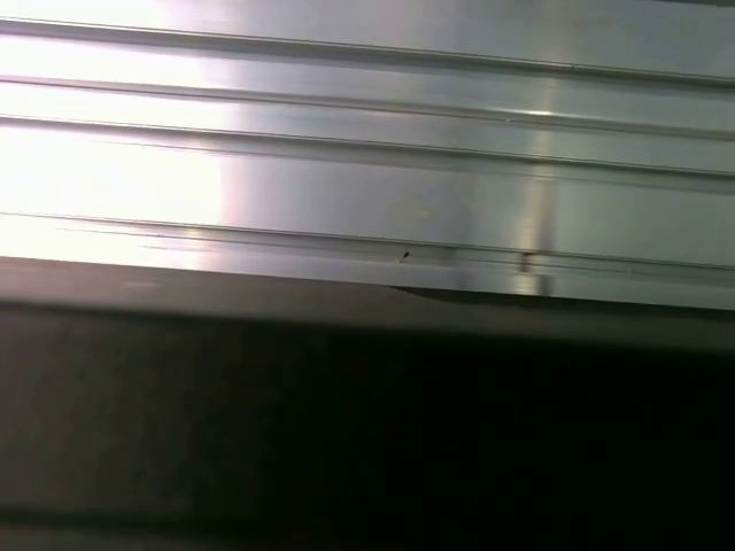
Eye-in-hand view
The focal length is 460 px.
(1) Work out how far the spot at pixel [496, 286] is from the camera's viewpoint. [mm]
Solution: 205 mm from the camera.
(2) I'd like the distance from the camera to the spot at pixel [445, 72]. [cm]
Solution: It's 19.2 cm away.
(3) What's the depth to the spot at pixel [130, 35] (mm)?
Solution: 188 mm or so.
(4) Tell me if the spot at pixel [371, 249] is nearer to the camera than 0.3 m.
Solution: yes
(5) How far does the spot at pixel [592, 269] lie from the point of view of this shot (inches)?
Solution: Estimated at 8.1 in.
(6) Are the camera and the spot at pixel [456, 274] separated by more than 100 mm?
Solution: yes
